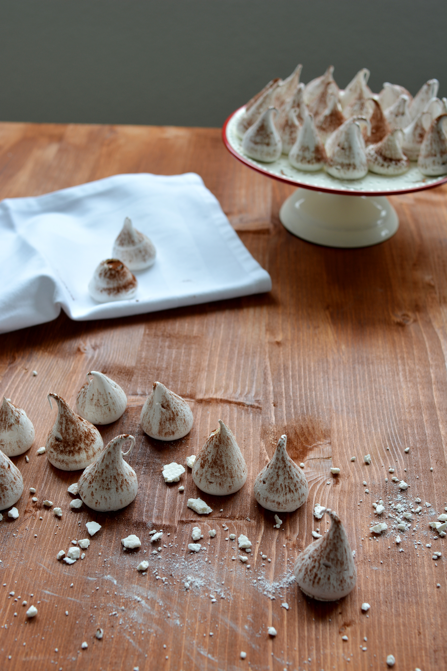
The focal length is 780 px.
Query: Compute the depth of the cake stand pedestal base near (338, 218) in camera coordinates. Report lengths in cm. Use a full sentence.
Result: The camera is separated from the cake stand pedestal base near (338, 218) by 78.8 cm.
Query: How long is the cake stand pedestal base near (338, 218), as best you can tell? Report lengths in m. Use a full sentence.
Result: Physically, the cake stand pedestal base near (338, 218) is about 0.120 m in length.
